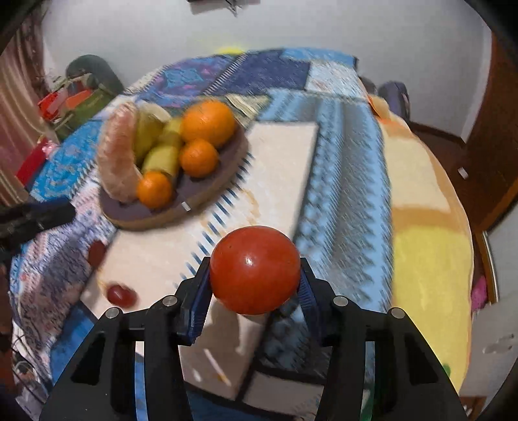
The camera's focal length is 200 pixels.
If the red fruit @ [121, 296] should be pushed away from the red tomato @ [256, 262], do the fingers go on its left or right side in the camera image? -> right
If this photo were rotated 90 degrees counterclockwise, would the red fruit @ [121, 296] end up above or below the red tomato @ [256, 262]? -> below
